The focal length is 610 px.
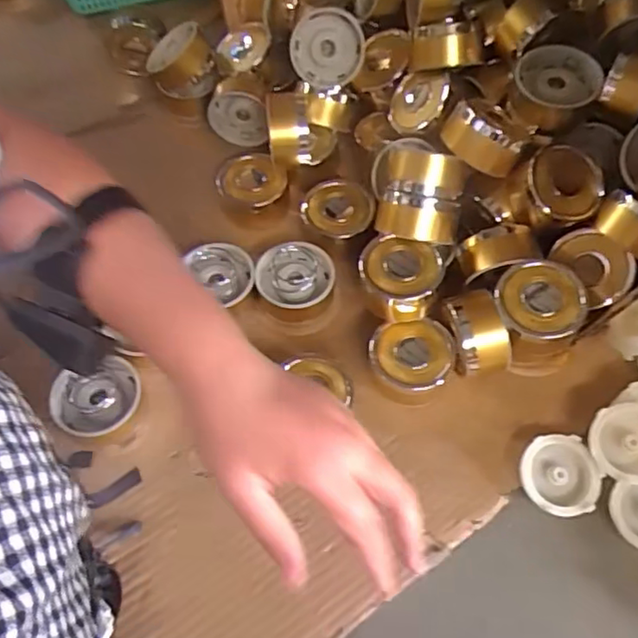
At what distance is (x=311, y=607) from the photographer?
1.395 ft

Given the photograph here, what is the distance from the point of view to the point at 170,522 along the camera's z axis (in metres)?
0.456

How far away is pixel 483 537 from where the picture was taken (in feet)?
1.456

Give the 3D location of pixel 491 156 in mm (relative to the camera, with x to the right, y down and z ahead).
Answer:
(142, -133, 500)

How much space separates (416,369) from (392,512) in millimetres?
155

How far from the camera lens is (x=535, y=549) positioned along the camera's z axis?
44.0cm

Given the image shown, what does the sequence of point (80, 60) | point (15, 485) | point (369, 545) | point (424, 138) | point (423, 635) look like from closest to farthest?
point (15, 485) → point (369, 545) → point (423, 635) → point (424, 138) → point (80, 60)

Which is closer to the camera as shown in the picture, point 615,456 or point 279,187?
point 615,456

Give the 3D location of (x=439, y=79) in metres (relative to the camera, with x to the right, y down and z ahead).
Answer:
(0.108, -0.215, 0.546)

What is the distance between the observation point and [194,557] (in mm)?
446

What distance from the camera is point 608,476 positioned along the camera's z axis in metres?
0.444

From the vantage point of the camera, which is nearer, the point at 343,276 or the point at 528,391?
the point at 528,391

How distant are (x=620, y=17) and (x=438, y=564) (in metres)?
0.455

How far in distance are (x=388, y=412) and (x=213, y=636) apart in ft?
0.668

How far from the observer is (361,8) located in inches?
24.57

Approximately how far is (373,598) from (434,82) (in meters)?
0.431

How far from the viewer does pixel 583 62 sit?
51.0 cm

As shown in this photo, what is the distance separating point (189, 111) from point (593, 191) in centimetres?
42.7

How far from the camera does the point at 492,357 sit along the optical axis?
471 millimetres

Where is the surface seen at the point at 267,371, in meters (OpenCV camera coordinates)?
(-0.028, 0.029, 0.335)

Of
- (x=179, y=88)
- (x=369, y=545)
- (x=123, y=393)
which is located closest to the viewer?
(x=369, y=545)

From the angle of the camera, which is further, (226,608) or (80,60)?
(80,60)

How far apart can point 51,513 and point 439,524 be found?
270mm
